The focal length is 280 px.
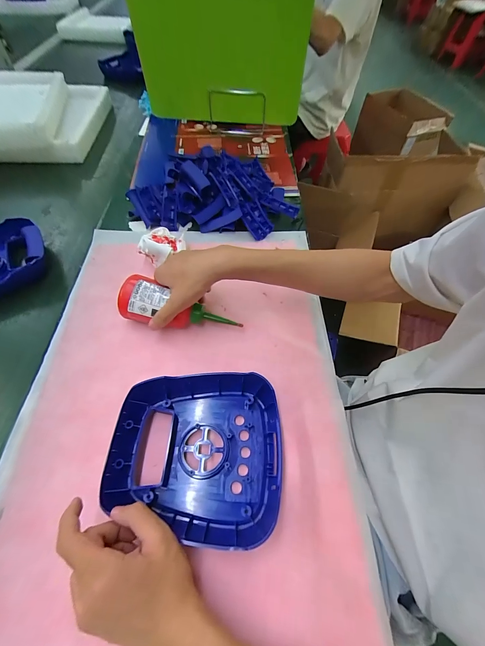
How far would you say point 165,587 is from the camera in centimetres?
21.7

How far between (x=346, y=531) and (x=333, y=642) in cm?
8.3

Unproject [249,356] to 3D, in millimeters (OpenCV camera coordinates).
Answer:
(10, 48, 399)

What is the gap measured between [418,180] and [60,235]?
1.19 m

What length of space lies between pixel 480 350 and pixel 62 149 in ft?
2.79

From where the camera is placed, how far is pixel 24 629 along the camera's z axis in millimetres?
243

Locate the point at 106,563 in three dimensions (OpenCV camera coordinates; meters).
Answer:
(-0.102, 0.181, 0.211)

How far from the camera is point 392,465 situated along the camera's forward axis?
37.0 cm

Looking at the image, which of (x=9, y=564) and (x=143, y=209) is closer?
(x=9, y=564)

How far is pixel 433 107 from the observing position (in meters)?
1.71

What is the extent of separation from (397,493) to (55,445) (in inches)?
16.58

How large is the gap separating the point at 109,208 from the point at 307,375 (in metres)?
0.51

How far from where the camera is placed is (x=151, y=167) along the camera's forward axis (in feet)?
2.10

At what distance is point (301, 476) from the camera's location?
12.44 inches

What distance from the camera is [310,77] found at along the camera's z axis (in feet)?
3.68

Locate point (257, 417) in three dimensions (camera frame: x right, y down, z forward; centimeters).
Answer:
(1.8, 11.5, 34.2)

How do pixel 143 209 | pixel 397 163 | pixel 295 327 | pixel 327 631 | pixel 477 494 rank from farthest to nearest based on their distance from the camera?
pixel 397 163 > pixel 143 209 > pixel 295 327 > pixel 477 494 > pixel 327 631

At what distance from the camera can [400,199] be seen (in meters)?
1.12

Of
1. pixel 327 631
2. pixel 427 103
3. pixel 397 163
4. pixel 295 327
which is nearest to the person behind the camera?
pixel 327 631

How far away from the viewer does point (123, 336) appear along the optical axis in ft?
1.30

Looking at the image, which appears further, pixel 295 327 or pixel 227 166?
pixel 227 166

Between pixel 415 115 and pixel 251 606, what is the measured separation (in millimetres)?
2300
